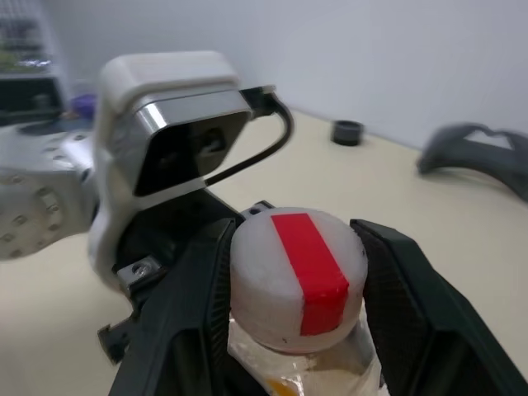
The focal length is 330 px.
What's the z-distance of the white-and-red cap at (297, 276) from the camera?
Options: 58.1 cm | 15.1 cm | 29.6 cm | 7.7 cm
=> 7.7 cm
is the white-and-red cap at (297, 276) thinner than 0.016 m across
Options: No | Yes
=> No
